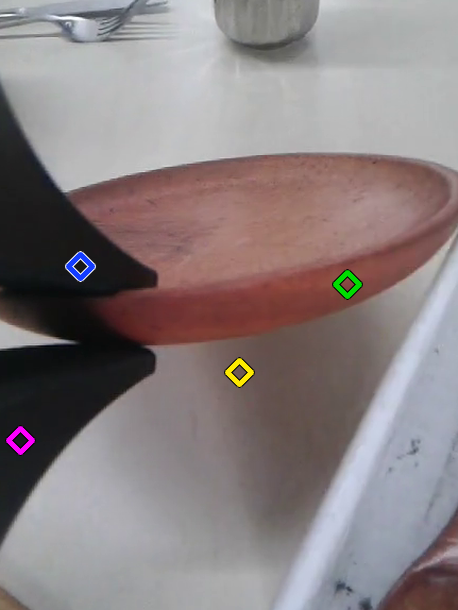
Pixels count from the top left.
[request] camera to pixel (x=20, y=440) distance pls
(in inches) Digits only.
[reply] 2.6
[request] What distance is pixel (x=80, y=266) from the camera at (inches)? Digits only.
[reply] 3.3
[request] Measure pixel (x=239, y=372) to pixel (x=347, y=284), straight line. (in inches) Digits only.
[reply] 4.3
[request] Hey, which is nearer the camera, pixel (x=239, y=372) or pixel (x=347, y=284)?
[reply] pixel (x=347, y=284)
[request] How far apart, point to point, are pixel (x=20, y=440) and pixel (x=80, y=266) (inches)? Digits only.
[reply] 1.1
